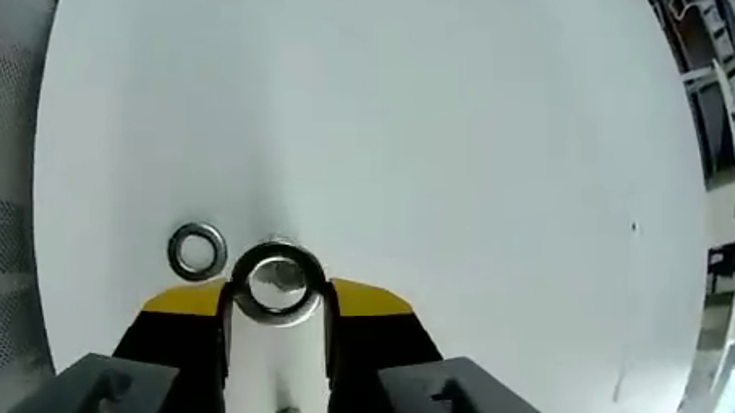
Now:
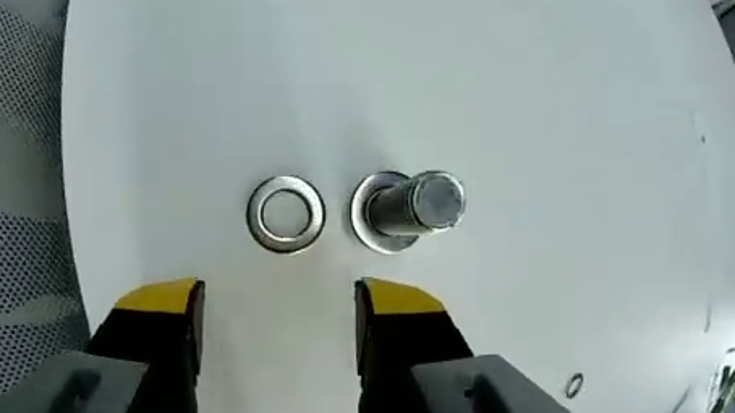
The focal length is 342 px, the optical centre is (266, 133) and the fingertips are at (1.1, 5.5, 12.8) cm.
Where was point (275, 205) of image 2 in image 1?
[191, 244]
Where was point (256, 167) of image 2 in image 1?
[180, 212]
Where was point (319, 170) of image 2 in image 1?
[228, 224]
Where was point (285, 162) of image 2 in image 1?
[202, 211]
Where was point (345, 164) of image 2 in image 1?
[251, 222]
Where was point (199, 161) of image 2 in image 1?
[138, 198]
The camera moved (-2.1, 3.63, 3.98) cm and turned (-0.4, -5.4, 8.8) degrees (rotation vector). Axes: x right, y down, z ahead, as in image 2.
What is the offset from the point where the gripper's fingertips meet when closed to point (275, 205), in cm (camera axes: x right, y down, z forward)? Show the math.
Match in image 1: (191, 244)
Lens distortion: too large to triangulate
Depth ~ 16.0 cm
Right of the camera = (x - centre x) * depth / focal length = (275 - 266) * 16.0 / 342 = 0.4 cm
Down from the camera = (y - centre y) * depth / focal length = (205 - 133) * 16.0 / 342 = 3.4 cm
Offset = (right, down, depth) - fingertips = (0.4, 3.4, 16.0) - (1.1, 5.5, 12.8) = (-0.7, -2.1, 3.2) cm
Is that point where the fingertips would close? no
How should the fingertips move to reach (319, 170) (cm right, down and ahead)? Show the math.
Match in image 1: (228, 224)
Lens distortion: small
Without the rotation = (228, 224) rotated by (0.4, 5.4, -8.8) degrees = (274, 223)
Disparity in y = 223 - 170 = 53 px
Pixels from centre = 223 - 133 = 90 px
Depth = (focal length * move down - pixels from centre * move ahead) / disparity = (342 * 3.63 - 90 * 3.98) / 53 = (1241.46 - 358.2) / 53 = 883.26 / 53 = 16.7 cm
Right of the camera = (x - centre x) * depth / focal length = (319 - 266) * 16.7 / 342 = 2.6 cm
Down from the camera = (y - centre y) * depth / focal length = (170 - 133) * 16.7 / 342 = 1.8 cm
Offset = (right, down, depth) - fingertips = (2.6, 1.8, 16.7) - (1.1, 5.5, 12.8) = (1.5, -3.7, 3.9) cm
Is that point where the fingertips would close? no
